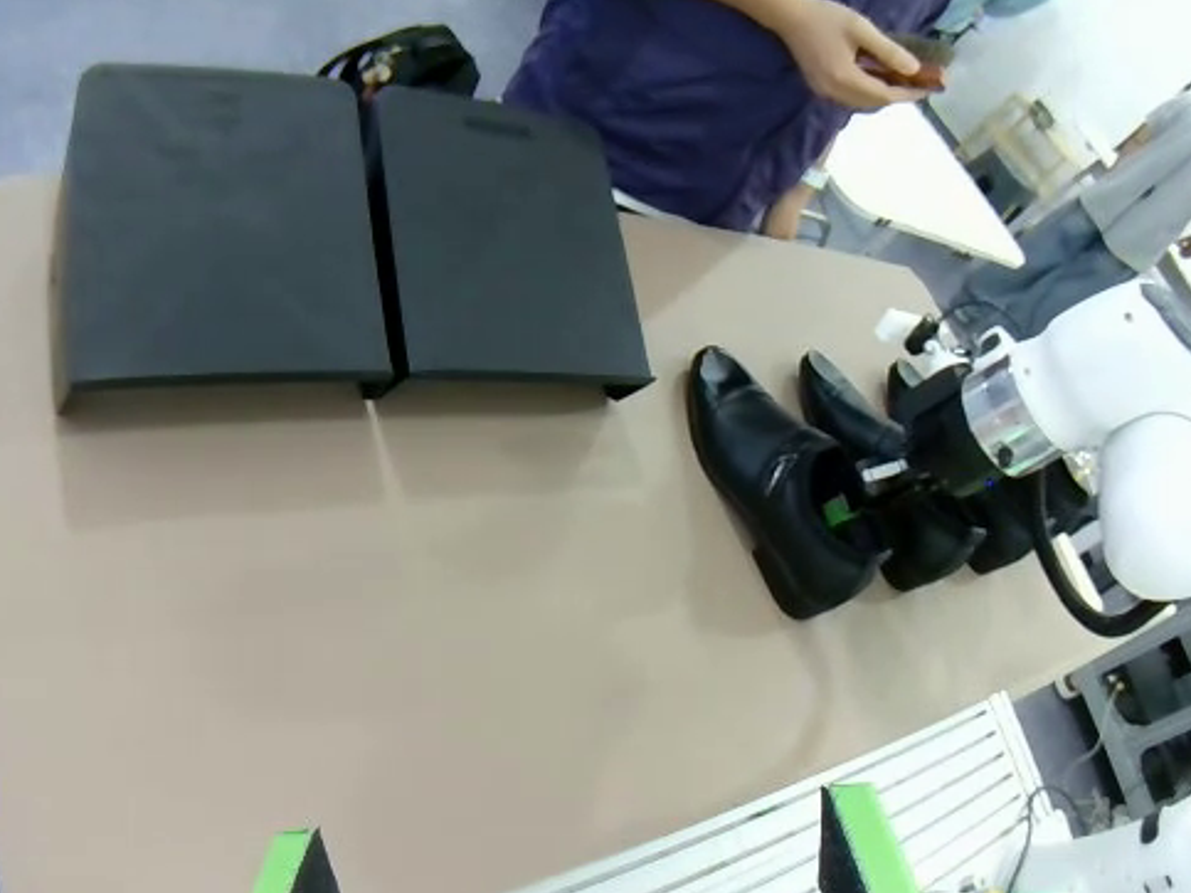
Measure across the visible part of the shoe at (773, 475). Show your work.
Actual size ≈ 10.5 cm
Edge pixels: (729, 500), (835, 442)
Size in pixels = √((835 - 729)² + (500 - 442)²) = 121 px
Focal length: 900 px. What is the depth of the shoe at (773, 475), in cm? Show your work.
Distance from the camera = focal length × actual size / size in pixels = 900 × 10.5 / 121 = 78.1 cm
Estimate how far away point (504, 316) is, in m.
0.640
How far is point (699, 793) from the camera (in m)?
0.635
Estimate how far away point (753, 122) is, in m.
0.832
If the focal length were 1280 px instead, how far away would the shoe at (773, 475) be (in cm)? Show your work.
Distance from the camera = focal length × actual size / size in pixels = 1280 × 10.5 / 121 = 111.1 cm
